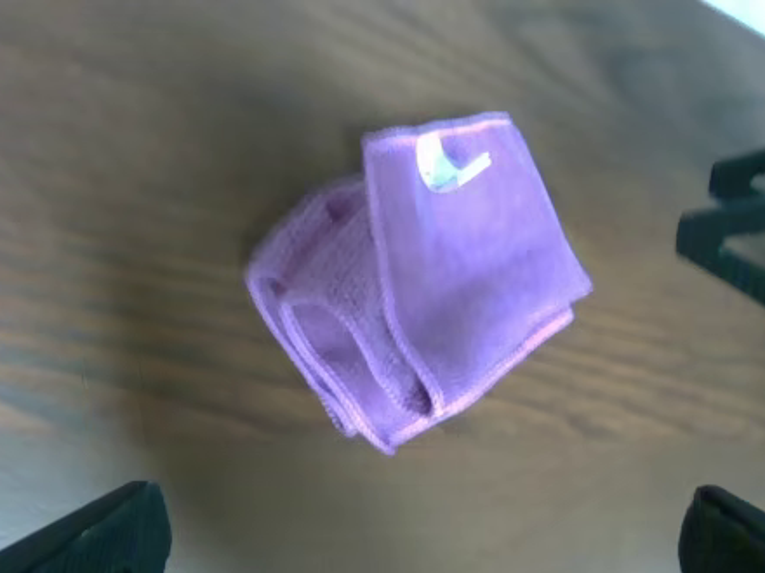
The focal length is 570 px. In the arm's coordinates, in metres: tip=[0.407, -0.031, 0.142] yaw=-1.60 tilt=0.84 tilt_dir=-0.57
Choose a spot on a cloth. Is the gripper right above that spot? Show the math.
Cloth: pixel (418, 278)
Going straight down, the gripper lands at: (226, 473)
Offset right in the image ~ 0.061 m
Offset up in the image ~ 0.079 m
Image right, in the arm's axes = (cos(yaw), sin(yaw)) = (cos(-1.60), sin(-1.60)) = (-0.029, -1.000)
Image up, in the arm's axes = (-sin(yaw), cos(yaw)) = (1.000, -0.029)
Move = offset right * image right + offset up * image up = 0.061 * (-0.029, -1.000) + 0.079 * (1.000, -0.029) = (0.077, -0.063) m
Target = tip + move = (0.407, -0.031) + (0.077, -0.063) = (0.484, -0.094) m
Distance to move = sqrt(0.077**2 + (-0.063)**2) = 0.099 m
Lined up (within 0.02 m)? 0.099 >= 0.02, so no
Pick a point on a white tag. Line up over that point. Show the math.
White tag: pixel (440, 174)
Going straight down, the gripper lands at: (226, 473)
Offset right in the image ~ 0.071 m
Offset up in the image ~ 0.128 m
Image right, in the arm's axes = (cos(yaw), sin(yaw)) = (cos(-1.60), sin(-1.60)) = (-0.029, -1.000)
Image up, in the arm's axes = (-sin(yaw), cos(yaw)) = (1.000, -0.029)
Move = offset right * image right + offset up * image up = 0.071 * (-0.029, -1.000) + 0.128 * (1.000, -0.029) = (0.126, -0.075) m
Target = tip + move = (0.407, -0.031) + (0.126, -0.075) = (0.533, -0.106) m
Distance to move = sqrt(0.126**2 + (-0.075)**2) = 0.147 m
Already lined up (within 0.02 m)? 0.147 >= 0.02, so no
